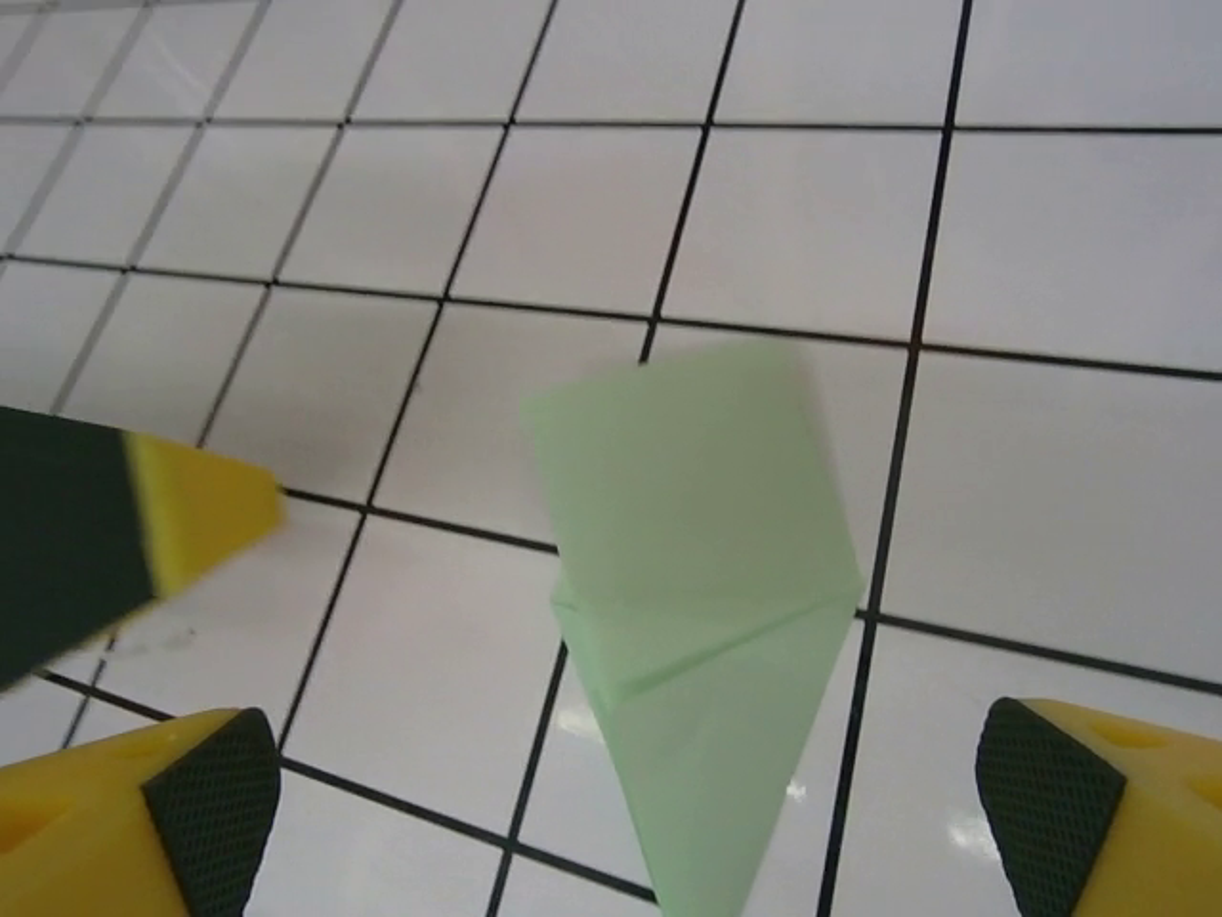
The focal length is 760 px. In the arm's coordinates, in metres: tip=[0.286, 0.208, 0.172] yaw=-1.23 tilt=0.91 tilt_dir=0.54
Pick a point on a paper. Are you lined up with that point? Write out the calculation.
Paper: at (697, 591)
Going straight down, the gripper lands at: (757, 776)
Offset right in the picture ≈ -0.015 m
Offset up in the picture ≈ 0.060 m
Picture right, in the arm's axes = (cos(yaw), sin(yaw)) = (cos(-1.23), sin(-1.23)) = (0.334, -0.942)
Picture up, in the arm's axes = (-sin(yaw), cos(yaw)) = (0.942, 0.334)
Move = offset right × picture right + offset up × picture up = -0.015 × (0.334, -0.942) + 0.060 × (0.942, 0.334) = (0.052, 0.034) m
Goal = tip + move = (0.286, 0.208) + (0.052, 0.034) = (0.338, 0.242) m
Distance to move = √(0.052² + 0.034²) = 0.062 m
Lined up (within 0.02 m)? 0.062 ≥ 0.02, so no
